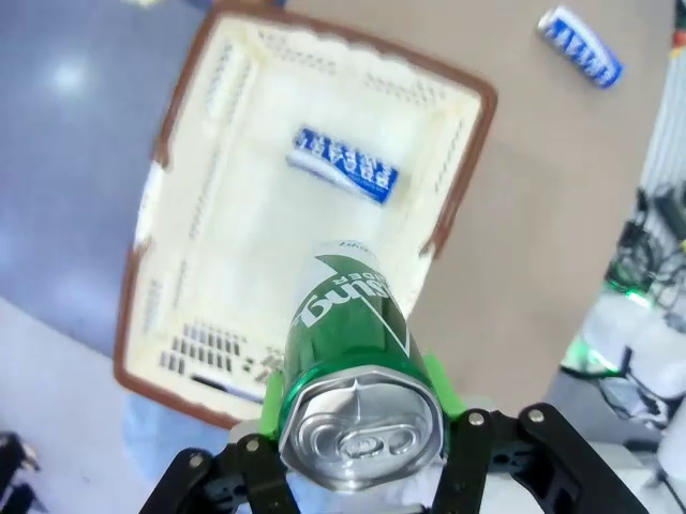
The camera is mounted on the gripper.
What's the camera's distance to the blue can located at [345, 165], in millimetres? Roughly 436 mm from the viewpoint.
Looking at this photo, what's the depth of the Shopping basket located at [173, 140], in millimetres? The depth is 290 mm.
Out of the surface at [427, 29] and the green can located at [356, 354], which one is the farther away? The surface at [427, 29].
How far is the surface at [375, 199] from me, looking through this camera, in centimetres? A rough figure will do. About 45 cm from the camera.
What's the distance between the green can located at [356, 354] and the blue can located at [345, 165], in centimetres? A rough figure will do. That's roughly 36 cm.
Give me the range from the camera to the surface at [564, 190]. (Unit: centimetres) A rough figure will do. Roughly 50 cm from the viewpoint.
